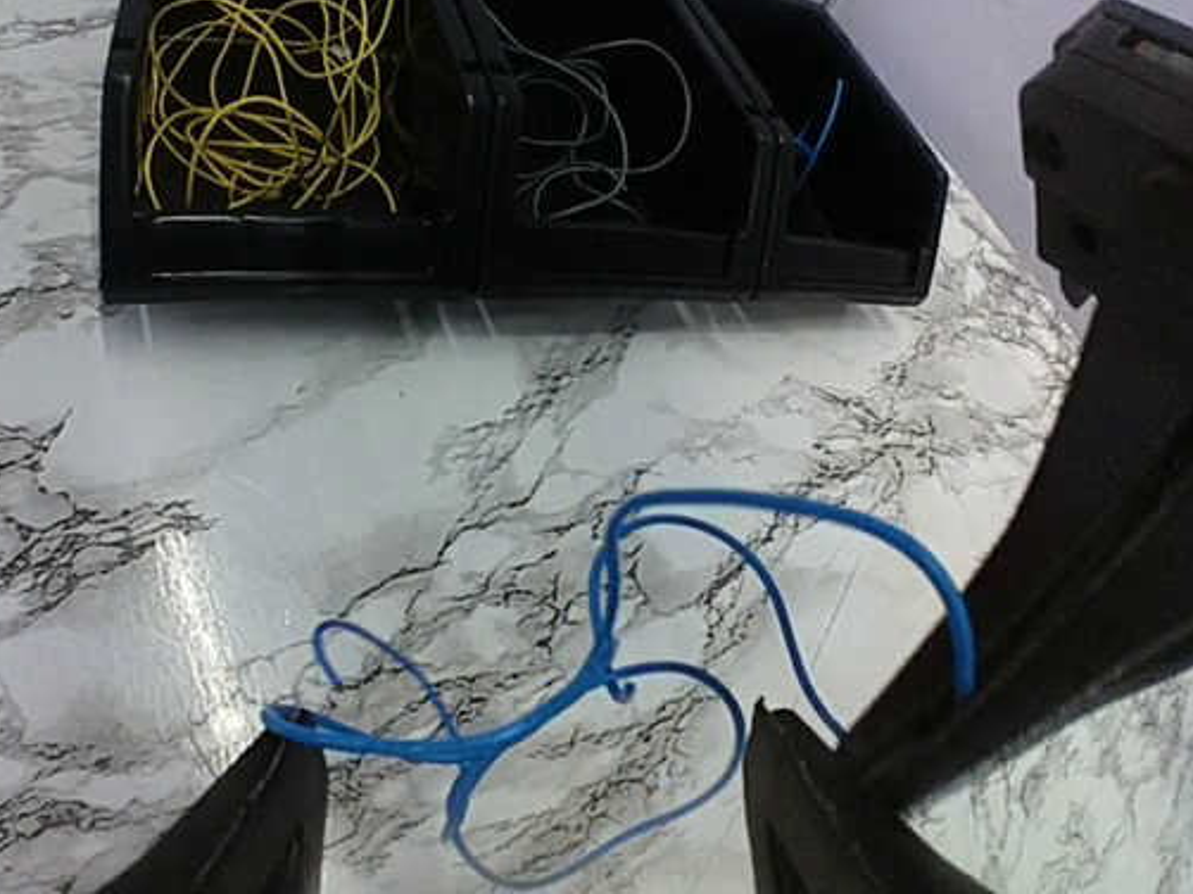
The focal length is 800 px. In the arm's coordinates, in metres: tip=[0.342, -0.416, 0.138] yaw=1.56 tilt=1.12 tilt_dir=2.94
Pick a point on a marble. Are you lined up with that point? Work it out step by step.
Marble: at (62, 526)
Going straight down, the gripper lands at: (362, 807)
Error right in the image ≈ -0.095 m
Error up in the image ≈ 0.065 m
Image right, in the arm's axes = (cos(yaw), sin(yaw)) = (cos(1.56), sin(1.56)) = (0.011, 1.000)
Image up, in the arm's axes = (-sin(yaw), cos(yaw)) = (-1.000, 0.011)
Move = error right × image right + error up × image up = -0.095 × (0.011, 1.000) + 0.065 × (-1.000, 0.011) = (-0.066, -0.094) m
Goal = tip + move = (0.342, -0.416) + (-0.066, -0.094) = (0.276, -0.510) m
Distance to move = √((-0.066)² + (-0.094)²) = 0.115 m
Lined up (within 0.02 m)? 0.115 ≥ 0.02, so no
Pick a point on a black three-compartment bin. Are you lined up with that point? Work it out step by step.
Black three-compartment bin: at (388, 98)
Going straight down, the gripper lands at: (362, 807)
Error right in the image ≈ -0.023 m (measured in the arm's xy plane; from this camera angle, the point appears right of the landing spot)
Error up in the image ≈ 0.258 m
Image right, in the arm's axes = (cos(yaw), sin(yaw)) = (cos(1.56), sin(1.56)) = (0.011, 1.000)
Image up, in the arm's axes = (-sin(yaw), cos(yaw)) = (-1.000, 0.011)
Move = error right × image right + error up × image up = -0.023 × (0.011, 1.000) + 0.258 × (-1.000, 0.011) = (-0.258, -0.020) m
Goal = tip + move = (0.342, -0.416) + (-0.258, -0.020) = (0.084, -0.436) m
Distance to move = √((-0.258)² + (-0.020)²) = 0.259 m
Lined up (within 0.02 m)? 0.259 ≥ 0.02, so no
